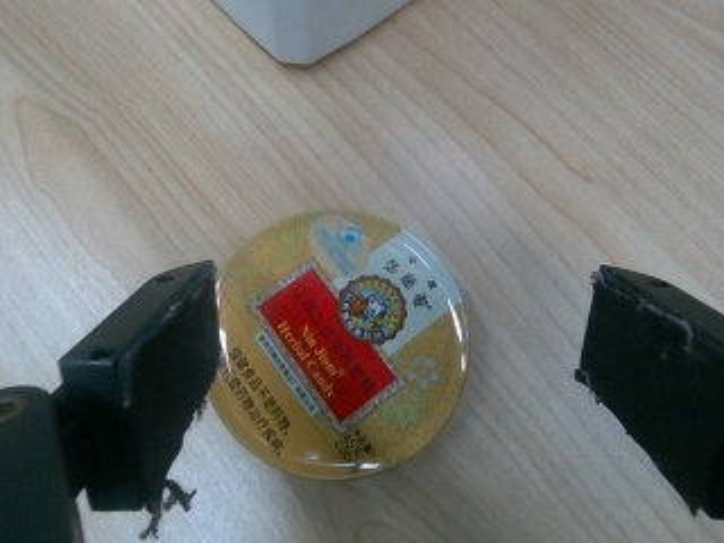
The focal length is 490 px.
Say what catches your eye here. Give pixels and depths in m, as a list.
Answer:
- round golden candy tin (342, 340): 0.126 m

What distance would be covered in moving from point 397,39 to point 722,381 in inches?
6.06

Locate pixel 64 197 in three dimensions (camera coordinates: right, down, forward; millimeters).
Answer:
(-95, -24, 155)

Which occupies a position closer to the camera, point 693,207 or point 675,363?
point 675,363

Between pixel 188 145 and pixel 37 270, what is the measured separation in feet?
0.199

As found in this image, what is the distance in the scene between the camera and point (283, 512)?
136 mm

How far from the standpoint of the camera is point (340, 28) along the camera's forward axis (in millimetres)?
160

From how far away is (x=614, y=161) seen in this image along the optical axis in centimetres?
17.2

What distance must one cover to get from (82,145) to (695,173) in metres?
0.210

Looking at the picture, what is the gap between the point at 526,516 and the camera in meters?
0.141

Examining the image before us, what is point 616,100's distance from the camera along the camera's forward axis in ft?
0.586

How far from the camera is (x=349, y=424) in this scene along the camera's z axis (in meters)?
0.120

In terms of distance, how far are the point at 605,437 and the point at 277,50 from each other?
0.159m

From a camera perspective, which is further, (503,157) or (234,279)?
(503,157)

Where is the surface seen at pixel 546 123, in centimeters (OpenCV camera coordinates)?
(6.5, -5.2, 17.4)

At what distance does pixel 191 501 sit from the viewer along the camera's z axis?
135mm

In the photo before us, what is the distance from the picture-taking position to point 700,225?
168mm

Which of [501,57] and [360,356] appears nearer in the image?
[360,356]
